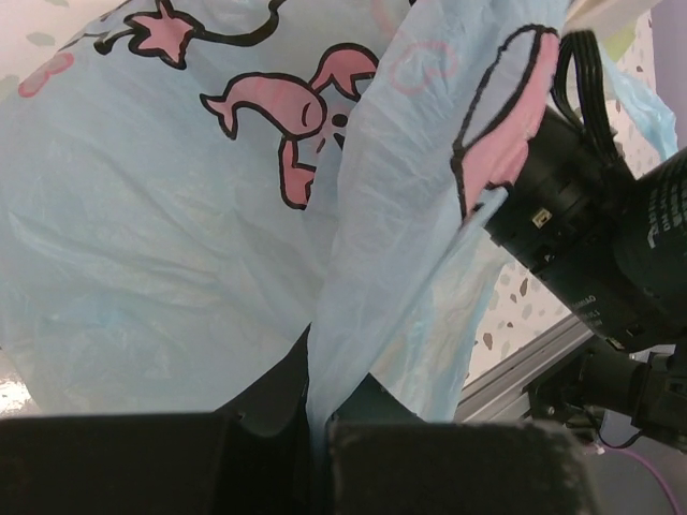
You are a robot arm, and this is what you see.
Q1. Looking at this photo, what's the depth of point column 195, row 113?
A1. About 24.9 cm

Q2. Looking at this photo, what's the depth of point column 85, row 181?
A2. About 23.5 cm

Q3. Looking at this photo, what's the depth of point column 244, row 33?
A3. About 23.8 cm

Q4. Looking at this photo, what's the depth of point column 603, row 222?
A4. About 15.3 cm

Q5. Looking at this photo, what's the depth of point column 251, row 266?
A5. About 26.5 cm

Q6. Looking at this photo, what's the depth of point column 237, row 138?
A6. About 25.2 cm

